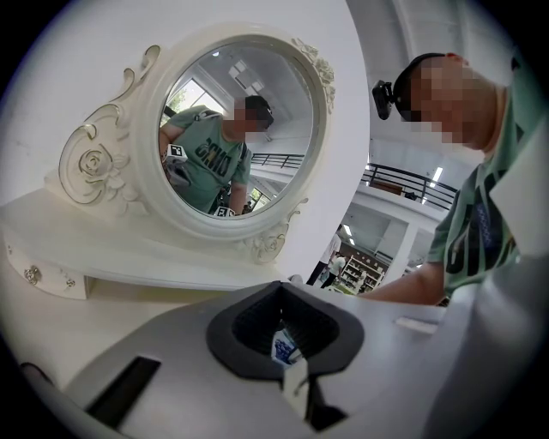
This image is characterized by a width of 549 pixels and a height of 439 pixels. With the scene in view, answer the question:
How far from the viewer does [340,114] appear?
0.48m

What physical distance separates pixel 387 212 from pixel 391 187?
0.90 m

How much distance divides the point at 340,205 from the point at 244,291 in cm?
94.9

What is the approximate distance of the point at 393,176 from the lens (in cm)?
271.2

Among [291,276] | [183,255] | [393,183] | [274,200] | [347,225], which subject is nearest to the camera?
[183,255]

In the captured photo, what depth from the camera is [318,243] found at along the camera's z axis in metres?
0.85

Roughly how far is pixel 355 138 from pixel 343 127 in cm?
25.5

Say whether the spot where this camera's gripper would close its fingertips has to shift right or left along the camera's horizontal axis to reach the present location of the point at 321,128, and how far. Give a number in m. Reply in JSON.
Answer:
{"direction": "right", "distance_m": 0.167}

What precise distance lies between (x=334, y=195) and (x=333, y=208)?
0.11 meters

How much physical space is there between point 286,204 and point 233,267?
27.5 centimetres

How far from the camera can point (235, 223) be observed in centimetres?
35.2

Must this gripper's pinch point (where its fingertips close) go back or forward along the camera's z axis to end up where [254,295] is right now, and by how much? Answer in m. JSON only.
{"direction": "back", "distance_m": 0.028}

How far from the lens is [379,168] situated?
301.9 centimetres

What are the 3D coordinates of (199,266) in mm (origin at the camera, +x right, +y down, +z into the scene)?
(-180, 112, 265)

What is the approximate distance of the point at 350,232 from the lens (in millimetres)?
4678

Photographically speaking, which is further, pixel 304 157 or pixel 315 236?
pixel 315 236

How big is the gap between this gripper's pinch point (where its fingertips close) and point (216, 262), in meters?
0.29

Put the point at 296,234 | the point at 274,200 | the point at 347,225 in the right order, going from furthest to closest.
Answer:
1. the point at 347,225
2. the point at 296,234
3. the point at 274,200

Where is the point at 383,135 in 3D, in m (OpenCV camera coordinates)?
(3.803, -2.969, 3.350)

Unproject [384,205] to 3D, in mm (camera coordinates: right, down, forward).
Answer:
(2451, -292, 2448)

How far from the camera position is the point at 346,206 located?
1.01 meters

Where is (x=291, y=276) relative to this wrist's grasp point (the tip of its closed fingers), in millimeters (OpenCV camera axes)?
(76, 295, 620)

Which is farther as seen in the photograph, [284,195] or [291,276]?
[291,276]

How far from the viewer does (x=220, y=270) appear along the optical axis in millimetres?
305

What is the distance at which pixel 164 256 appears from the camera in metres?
0.21

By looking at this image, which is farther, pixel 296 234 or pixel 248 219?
pixel 296 234

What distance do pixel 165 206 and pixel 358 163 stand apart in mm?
1189
